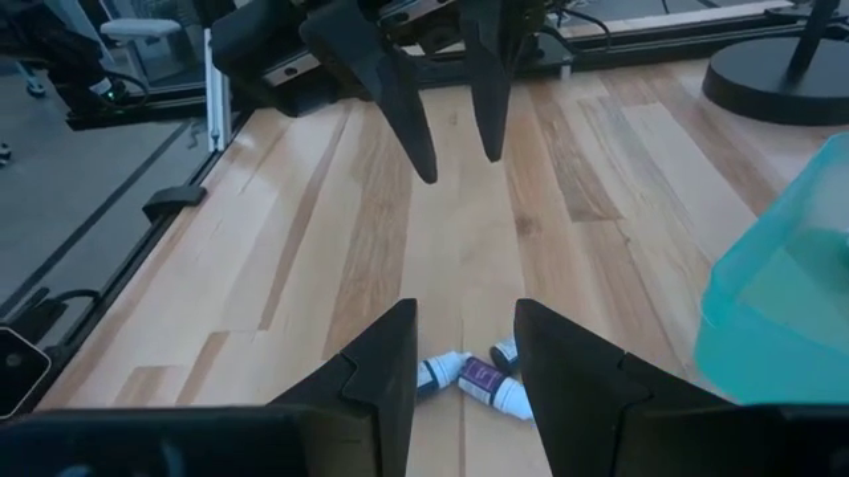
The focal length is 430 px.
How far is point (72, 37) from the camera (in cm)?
55.9
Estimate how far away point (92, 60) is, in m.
0.585
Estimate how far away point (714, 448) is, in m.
0.042
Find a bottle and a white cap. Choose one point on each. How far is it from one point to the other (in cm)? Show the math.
Bottle: at (494, 388), depth ≈ 22.6 cm
White cap: at (446, 363), depth ≈ 24.1 cm
Difference across the image ≈ 2.6 cm
Depth difference = 24.1 - 22.6 = 1.5 cm
Distance = √(difference across the image² + depth difference²) = √(2.6² + 1.5²) = 3.0 cm
